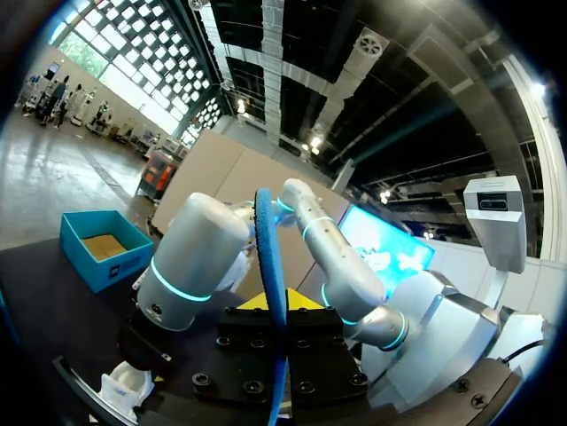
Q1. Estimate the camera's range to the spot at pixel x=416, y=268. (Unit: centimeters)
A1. 144.1

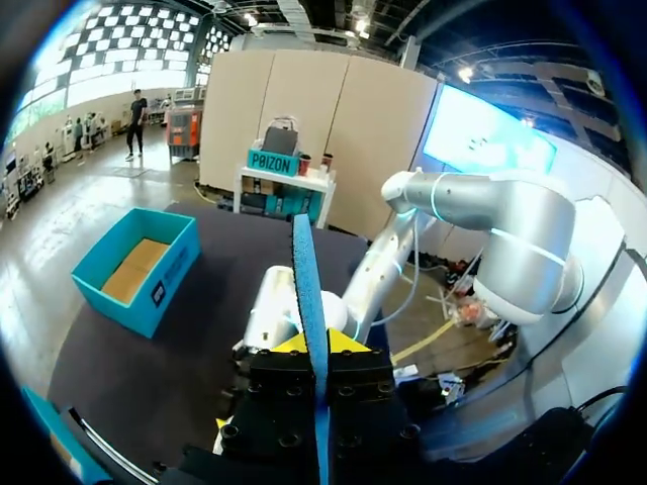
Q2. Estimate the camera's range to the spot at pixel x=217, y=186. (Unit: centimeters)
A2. 251.6

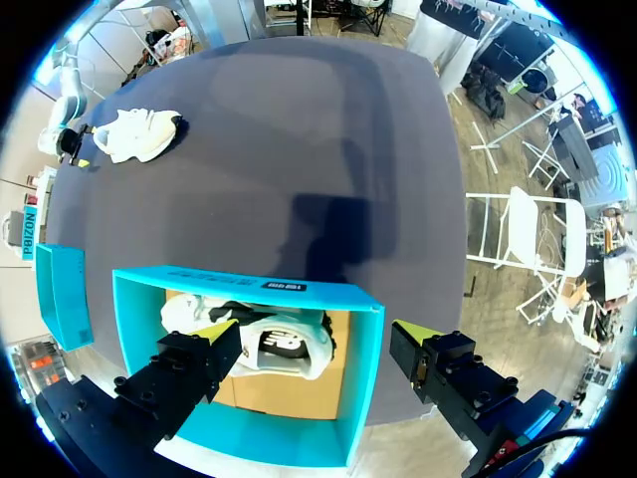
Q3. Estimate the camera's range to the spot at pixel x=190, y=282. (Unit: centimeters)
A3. 22.3

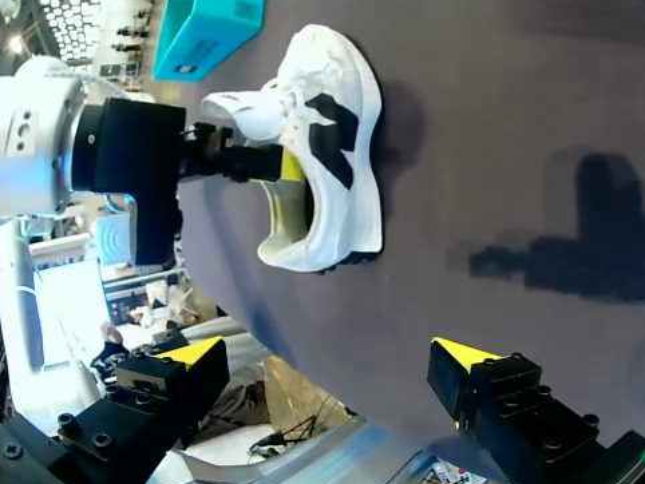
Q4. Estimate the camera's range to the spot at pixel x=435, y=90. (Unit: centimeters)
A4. 22.4

